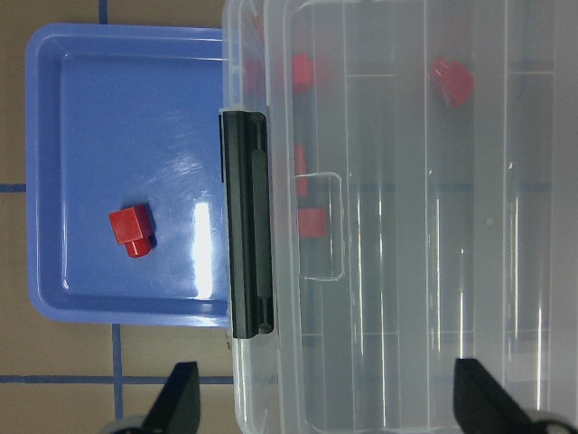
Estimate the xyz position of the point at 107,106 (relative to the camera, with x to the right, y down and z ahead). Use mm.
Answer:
(-207, -127, 472)

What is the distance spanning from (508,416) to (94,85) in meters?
0.497

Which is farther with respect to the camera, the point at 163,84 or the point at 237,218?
the point at 163,84

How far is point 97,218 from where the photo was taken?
1.582ft

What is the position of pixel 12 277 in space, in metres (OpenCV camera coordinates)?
(-0.327, 0.068, 0.490)

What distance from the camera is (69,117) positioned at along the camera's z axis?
18.60 inches

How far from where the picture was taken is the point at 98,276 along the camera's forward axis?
487 mm

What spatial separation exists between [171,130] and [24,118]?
6.57 inches

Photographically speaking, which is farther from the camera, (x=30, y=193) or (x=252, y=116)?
(x=30, y=193)

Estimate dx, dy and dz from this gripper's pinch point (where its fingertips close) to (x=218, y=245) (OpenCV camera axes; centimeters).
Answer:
(-9.7, -2.7, 32.4)

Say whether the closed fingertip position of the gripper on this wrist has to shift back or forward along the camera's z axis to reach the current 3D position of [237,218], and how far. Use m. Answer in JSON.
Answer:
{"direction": "forward", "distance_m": 0.149}

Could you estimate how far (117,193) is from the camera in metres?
0.480

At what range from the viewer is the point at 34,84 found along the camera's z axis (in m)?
0.443

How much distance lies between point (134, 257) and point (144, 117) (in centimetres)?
15.8

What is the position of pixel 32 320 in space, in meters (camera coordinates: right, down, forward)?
(-0.306, 0.120, 0.494)

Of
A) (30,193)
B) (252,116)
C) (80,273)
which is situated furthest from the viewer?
(80,273)

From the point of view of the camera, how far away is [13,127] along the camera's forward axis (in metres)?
0.475

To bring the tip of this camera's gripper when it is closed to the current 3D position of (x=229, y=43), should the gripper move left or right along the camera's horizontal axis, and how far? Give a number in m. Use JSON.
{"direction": "left", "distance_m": 0.058}

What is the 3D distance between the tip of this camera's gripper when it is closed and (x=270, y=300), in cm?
16.5

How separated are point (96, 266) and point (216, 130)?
210 millimetres

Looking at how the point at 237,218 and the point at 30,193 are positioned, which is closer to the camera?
the point at 237,218

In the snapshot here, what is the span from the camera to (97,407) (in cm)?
50.5

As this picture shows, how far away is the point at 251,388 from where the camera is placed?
323 mm

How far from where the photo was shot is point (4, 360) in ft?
1.638

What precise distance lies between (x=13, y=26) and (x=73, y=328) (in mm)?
350

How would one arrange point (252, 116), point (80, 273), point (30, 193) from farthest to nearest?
point (80, 273), point (30, 193), point (252, 116)

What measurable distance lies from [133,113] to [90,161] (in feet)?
0.241
